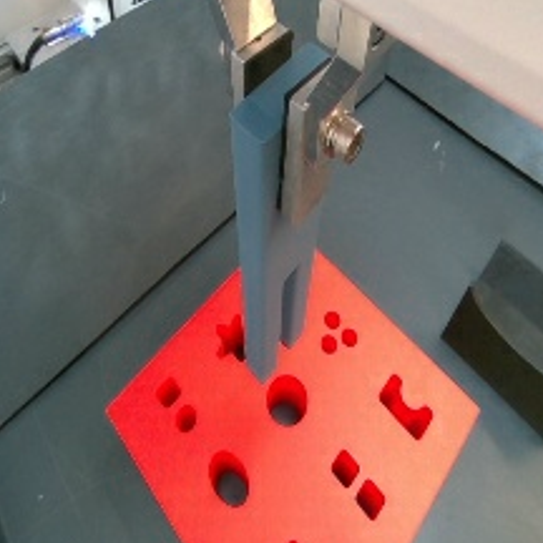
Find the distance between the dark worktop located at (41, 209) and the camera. It's about 13.5 inches away.
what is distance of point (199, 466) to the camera About 12.6 inches from the camera.
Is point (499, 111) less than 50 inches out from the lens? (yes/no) Yes
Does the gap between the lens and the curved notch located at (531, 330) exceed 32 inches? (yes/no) No
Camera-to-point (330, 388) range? The camera is 13.8 inches from point (330, 388).
